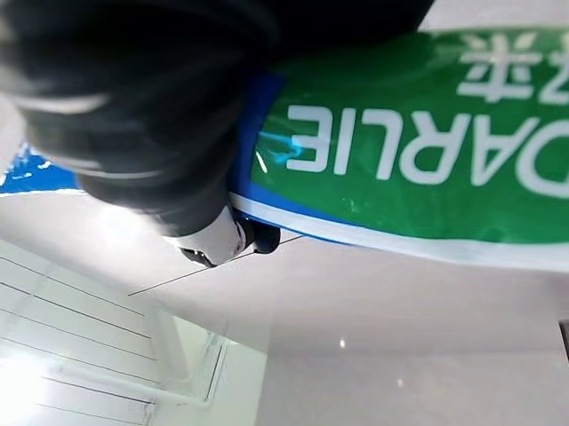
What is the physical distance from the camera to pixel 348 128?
0.090 metres

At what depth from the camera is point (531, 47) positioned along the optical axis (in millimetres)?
64

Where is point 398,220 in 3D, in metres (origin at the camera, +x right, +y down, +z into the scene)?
(0.039, -0.002, 0.087)

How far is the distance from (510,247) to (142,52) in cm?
8.6

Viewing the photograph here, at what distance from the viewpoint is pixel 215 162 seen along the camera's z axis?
3.00 inches

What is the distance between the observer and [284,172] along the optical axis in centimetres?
9.1

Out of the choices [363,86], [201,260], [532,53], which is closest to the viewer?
[532,53]

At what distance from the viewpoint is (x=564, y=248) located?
5.8 centimetres

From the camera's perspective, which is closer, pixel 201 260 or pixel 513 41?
pixel 513 41

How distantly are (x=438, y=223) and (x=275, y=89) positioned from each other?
0.061 metres

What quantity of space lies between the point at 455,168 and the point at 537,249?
0.104 feet

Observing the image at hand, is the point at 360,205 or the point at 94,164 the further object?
the point at 360,205

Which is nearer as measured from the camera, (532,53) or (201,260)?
(532,53)

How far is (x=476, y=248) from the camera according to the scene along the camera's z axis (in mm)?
69

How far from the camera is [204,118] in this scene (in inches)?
2.60

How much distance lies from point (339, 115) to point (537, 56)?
0.154ft

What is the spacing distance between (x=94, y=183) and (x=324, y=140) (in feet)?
0.223

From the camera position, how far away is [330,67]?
0.083 metres

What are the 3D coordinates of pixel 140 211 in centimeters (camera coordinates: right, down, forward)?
(-4.0, -0.5, 8.5)

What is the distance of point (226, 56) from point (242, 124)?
21 millimetres

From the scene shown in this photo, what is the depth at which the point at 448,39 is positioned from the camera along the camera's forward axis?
0.253 feet

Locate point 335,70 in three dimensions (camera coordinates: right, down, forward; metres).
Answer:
(0.019, -0.046, 0.083)

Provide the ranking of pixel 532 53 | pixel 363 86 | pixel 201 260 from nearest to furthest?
pixel 532 53 < pixel 363 86 < pixel 201 260
